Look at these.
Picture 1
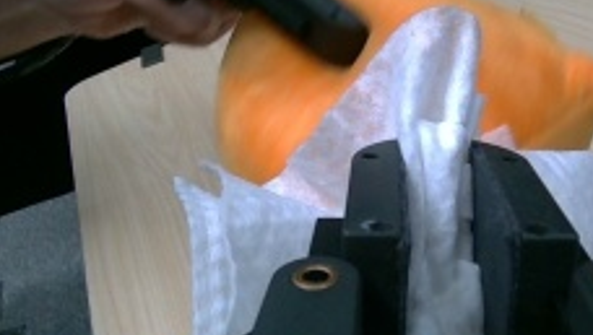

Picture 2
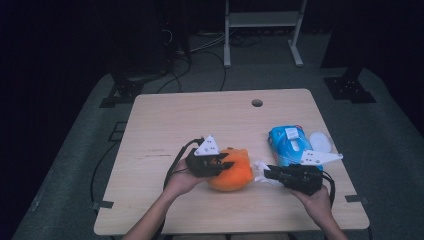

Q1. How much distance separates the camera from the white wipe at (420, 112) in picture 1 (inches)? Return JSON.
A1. {"estimate_in": 4}

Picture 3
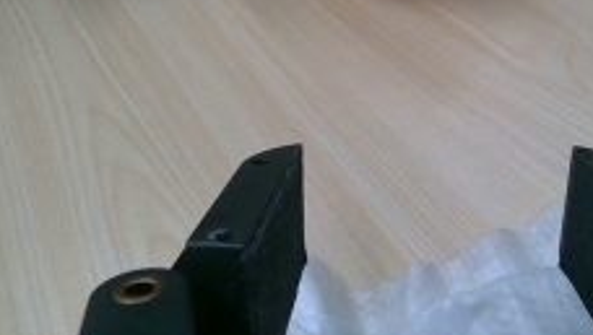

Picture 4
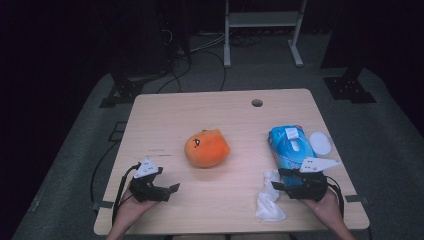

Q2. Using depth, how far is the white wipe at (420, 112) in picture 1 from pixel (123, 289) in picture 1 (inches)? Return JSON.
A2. {"estimate_in": 10}

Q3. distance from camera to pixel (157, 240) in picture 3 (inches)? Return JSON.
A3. {"estimate_in": 8}

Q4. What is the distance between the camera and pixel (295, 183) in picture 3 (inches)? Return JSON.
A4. {"estimate_in": 4}

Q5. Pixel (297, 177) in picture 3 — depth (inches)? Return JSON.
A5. {"estimate_in": 4}

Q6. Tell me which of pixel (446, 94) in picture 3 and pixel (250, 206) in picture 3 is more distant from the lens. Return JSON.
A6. {"estimate": "pixel (446, 94) in picture 3"}

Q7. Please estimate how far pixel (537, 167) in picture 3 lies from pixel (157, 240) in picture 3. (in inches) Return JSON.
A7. {"estimate_in": 5}

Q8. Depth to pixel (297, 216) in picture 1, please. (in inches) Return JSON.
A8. {"estimate_in": 4}

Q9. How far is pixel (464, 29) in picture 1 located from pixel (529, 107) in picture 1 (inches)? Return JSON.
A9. {"estimate_in": 2}

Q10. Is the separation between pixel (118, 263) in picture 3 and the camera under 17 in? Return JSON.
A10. {"estimate": true}

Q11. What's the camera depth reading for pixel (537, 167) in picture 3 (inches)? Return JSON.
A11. {"estimate_in": 7}

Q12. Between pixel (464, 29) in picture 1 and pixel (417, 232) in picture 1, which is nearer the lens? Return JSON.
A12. {"estimate": "pixel (417, 232) in picture 1"}

